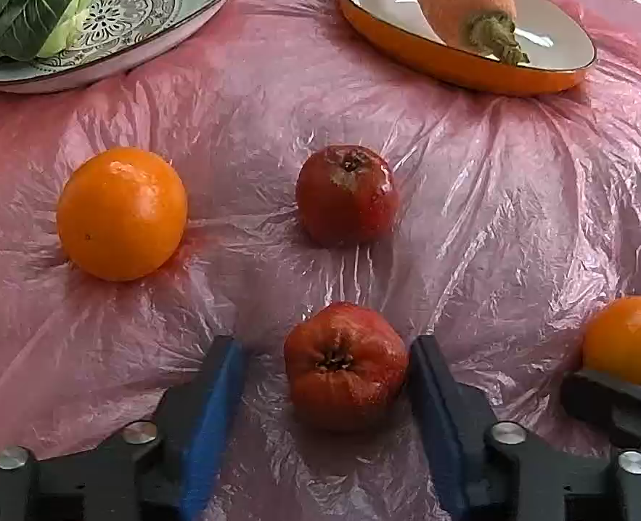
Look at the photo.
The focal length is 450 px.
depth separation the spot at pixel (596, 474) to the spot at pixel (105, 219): 42 mm
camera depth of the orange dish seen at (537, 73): 191 mm
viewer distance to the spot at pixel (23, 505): 54 mm
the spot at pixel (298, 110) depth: 174 mm
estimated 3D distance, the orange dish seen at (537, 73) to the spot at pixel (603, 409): 164 mm
